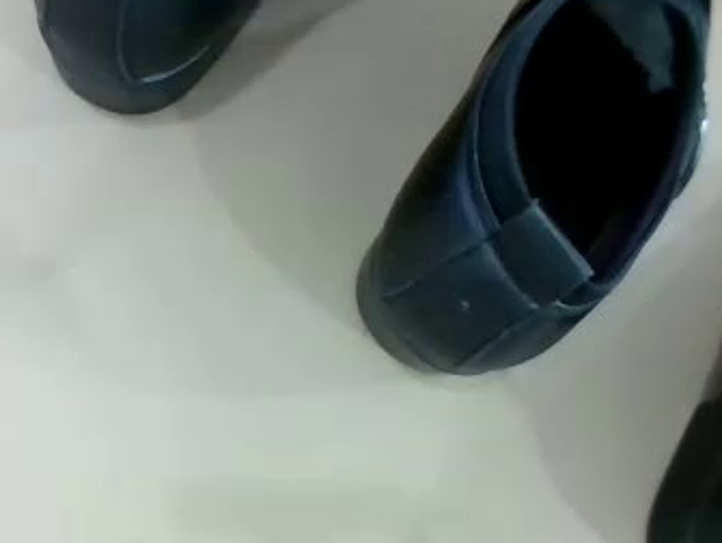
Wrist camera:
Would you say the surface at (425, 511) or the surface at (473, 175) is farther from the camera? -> the surface at (425, 511)
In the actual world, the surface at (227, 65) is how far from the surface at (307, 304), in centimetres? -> around 9.7 cm
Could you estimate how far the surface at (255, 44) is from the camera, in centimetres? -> around 29.7 cm
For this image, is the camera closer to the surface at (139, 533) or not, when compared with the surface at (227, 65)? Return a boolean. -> true
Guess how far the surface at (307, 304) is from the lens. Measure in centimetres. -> around 27.7 cm
